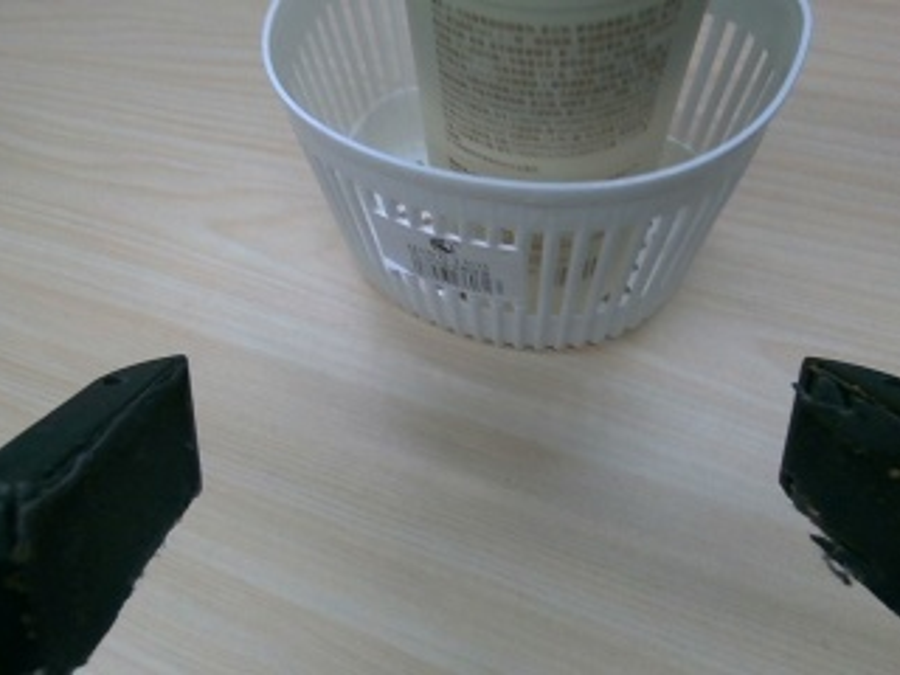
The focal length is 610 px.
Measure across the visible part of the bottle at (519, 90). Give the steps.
Actual size ≈ 7.6 cm
Opposite edges: (420, 90), (679, 90)
Apparent size = 679 - 420 = 259 px
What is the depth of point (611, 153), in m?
0.183
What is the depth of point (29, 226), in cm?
30.2
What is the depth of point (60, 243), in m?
0.294
